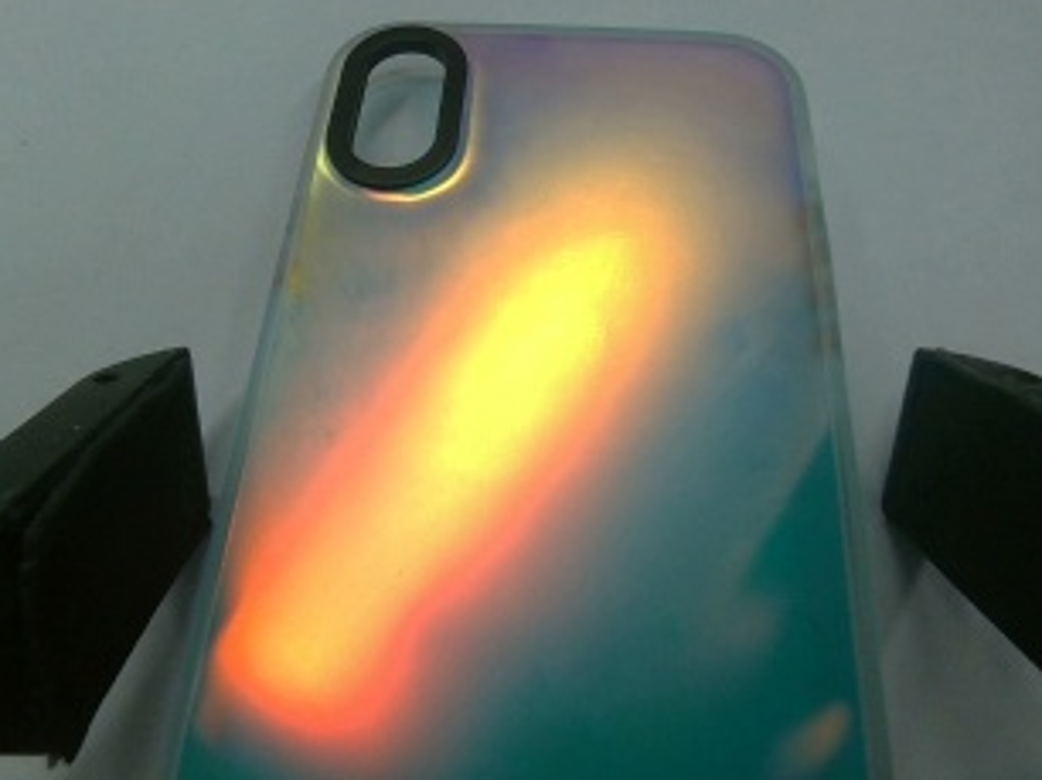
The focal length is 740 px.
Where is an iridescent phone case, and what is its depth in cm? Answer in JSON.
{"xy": [532, 597], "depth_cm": 7.6}
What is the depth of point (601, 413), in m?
0.092
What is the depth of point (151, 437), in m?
0.076
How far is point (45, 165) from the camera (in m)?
0.124
